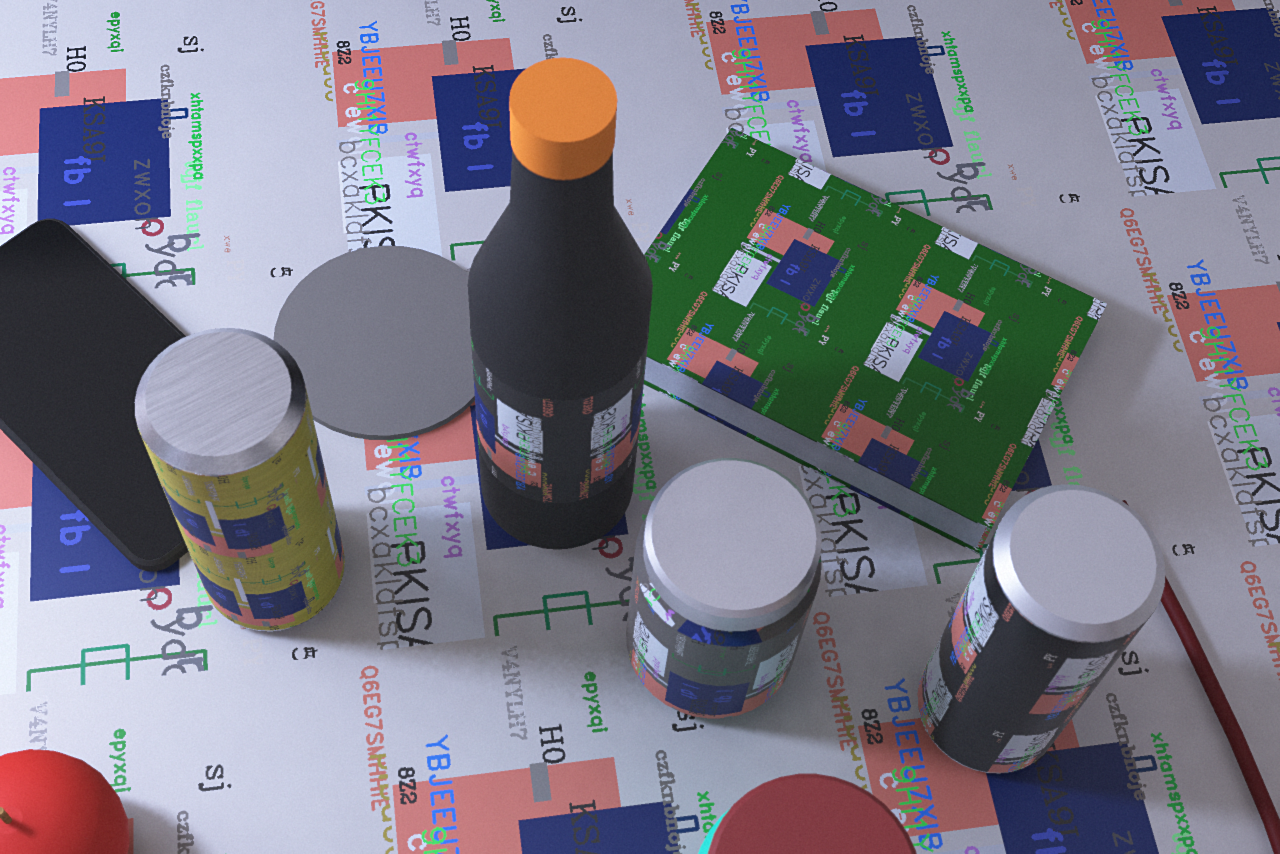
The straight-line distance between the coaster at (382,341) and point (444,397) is 37 mm.
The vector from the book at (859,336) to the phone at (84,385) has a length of 307 mm.
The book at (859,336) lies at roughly 704 mm from the camera.
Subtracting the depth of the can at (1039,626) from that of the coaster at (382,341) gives 184 mm.
